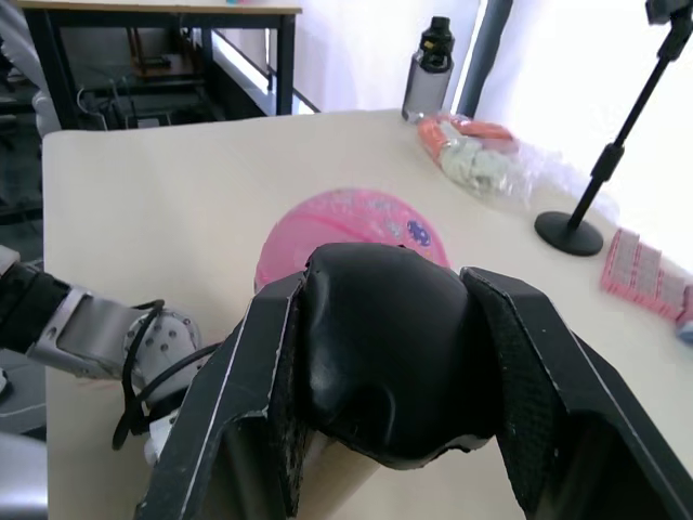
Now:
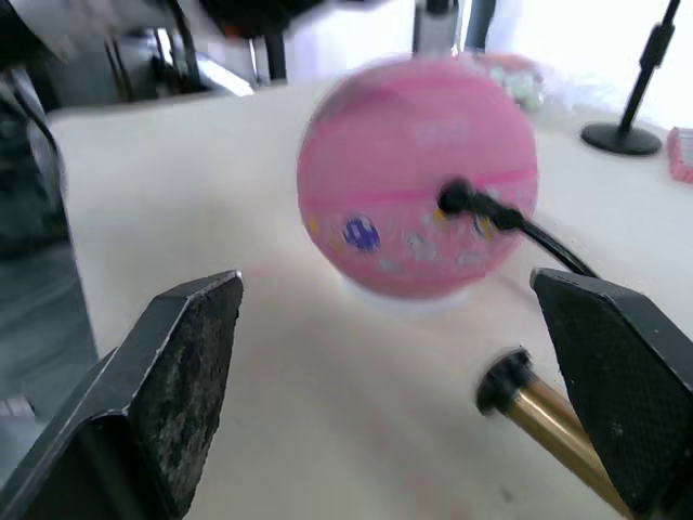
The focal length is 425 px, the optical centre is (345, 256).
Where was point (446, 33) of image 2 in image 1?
[437, 90]
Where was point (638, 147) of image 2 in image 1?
[581, 247]
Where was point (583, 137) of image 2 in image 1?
[535, 227]
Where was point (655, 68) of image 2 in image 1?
[604, 182]
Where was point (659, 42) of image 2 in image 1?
[608, 163]
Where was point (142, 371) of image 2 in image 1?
on the gripper
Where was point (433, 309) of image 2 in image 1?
hidden
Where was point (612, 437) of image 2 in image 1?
on the gripper
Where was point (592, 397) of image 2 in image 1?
on the gripper
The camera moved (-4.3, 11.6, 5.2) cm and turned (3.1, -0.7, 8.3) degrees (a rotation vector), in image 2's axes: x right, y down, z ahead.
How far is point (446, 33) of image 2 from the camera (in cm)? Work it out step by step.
Match in image 1: (437, 90)
Lens distortion: small
Corrected for the turn = (437, 90) rotated by (-3.1, 0.7, -8.3) degrees = (418, 104)
Parallax in y = 104 - 33 = 71 px
Pixels from centre = 104 - 256 = -152 px
Depth = (focal length · move down - pixels from centre · move ahead) / parallax = (425 · 11.6 - (-152) · 5.2) / 71 = (4930 - (-790.4)) / 71 = 5720.4 / 71 = 80.6 cm
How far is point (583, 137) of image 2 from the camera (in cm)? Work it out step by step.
Match in image 1: (535, 227)
Lens distortion: small
Corrected for the turn = (535, 227) rotated by (-3.1, 0.7, -8.3) degrees = (536, 222)
Parallax in y = 222 - 137 = 85 px
Pixels from centre = 222 - 256 = -34 px
Depth = (focal length · move down - pixels from centre · move ahead) / parallax = (425 · 11.6 - (-34) · 5.2) / 85 = (4930 - (-176.8)) / 85 = 5106.8 / 85 = 60.1 cm
